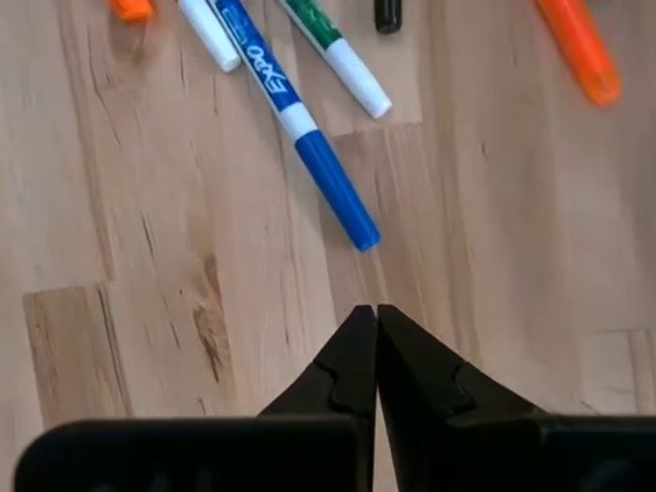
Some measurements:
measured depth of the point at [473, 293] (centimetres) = 16.4
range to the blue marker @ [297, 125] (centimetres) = 16.0
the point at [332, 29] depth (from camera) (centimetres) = 16.0
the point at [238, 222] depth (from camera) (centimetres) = 17.5
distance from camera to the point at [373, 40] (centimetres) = 16.6
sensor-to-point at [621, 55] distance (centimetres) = 15.4
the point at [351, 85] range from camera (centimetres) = 16.2
